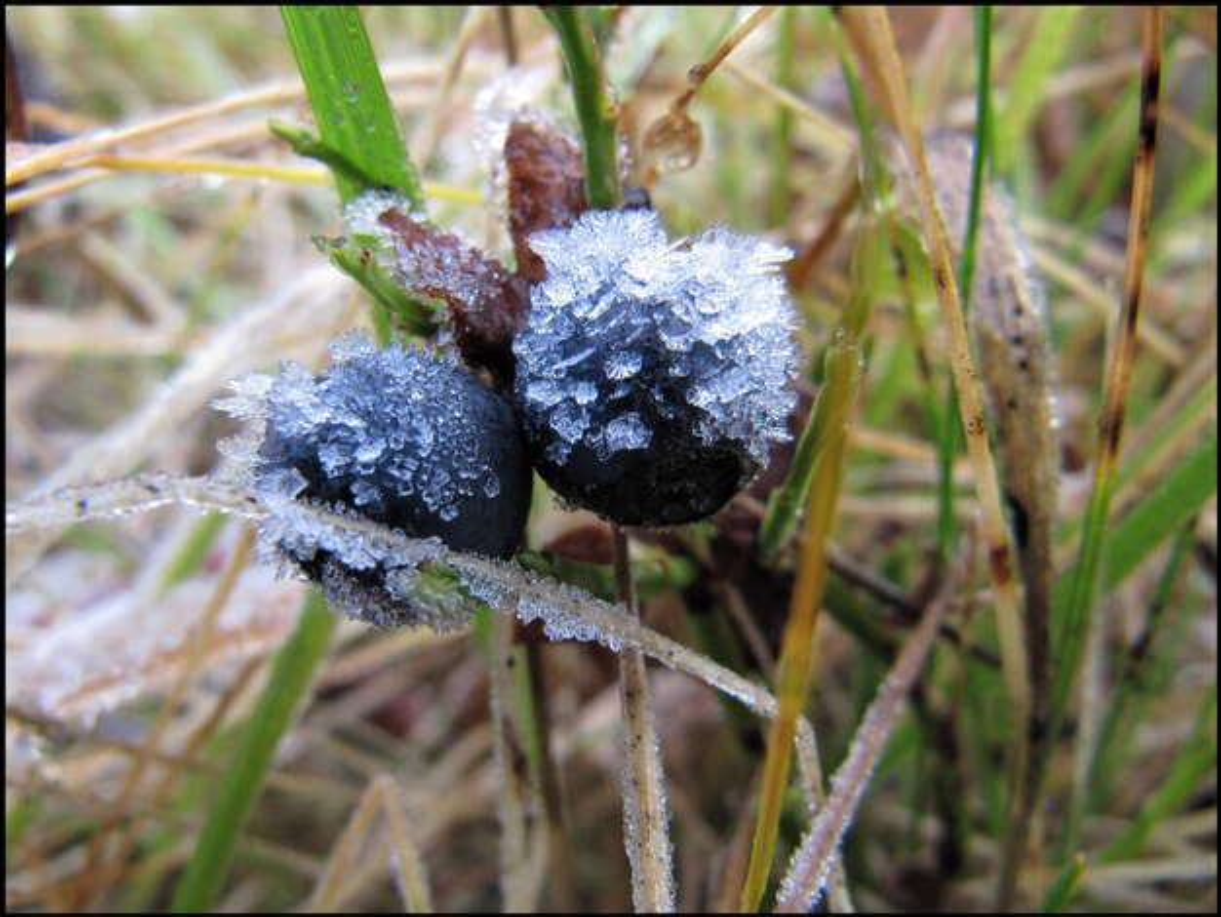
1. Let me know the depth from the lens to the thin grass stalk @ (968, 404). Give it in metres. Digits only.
0.061
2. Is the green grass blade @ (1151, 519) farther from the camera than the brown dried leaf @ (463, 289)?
Yes
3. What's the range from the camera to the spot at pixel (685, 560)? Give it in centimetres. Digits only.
6.8
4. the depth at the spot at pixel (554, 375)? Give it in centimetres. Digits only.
4.9
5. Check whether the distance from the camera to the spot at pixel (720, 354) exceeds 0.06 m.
No
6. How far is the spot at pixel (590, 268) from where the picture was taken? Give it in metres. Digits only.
0.049
